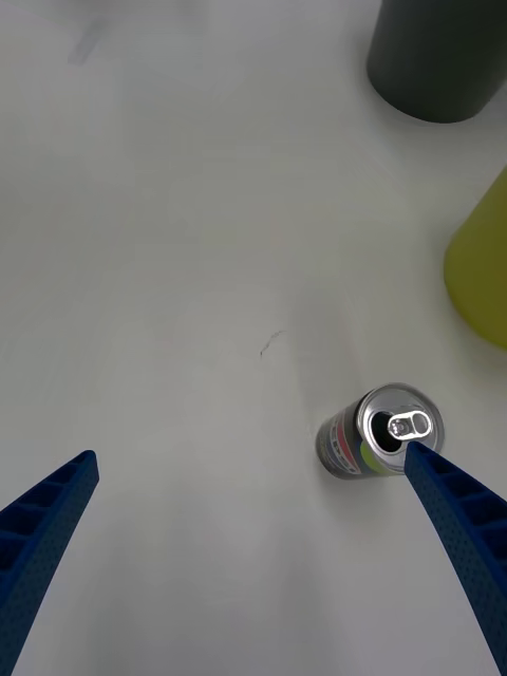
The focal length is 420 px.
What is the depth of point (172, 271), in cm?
36.5
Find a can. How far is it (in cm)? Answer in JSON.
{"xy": [377, 433], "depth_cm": 23.7}
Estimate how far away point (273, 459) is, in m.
0.32
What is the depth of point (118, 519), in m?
0.29
